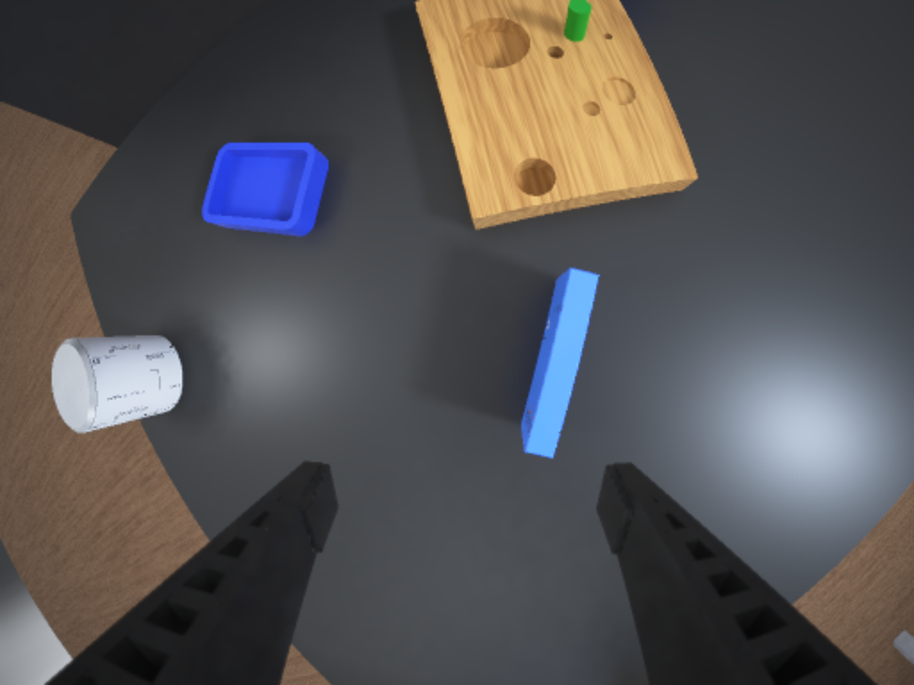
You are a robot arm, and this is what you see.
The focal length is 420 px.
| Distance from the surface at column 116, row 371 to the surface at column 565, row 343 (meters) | 0.320 m |
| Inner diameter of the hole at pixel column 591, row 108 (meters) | 0.012 m |
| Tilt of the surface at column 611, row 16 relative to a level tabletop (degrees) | 0 degrees |
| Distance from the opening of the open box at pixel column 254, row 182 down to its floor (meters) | 0.019 m |
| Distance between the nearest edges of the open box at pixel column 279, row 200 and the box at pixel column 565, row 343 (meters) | 0.189 m |
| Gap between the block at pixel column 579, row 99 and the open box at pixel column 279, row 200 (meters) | 0.100 m |
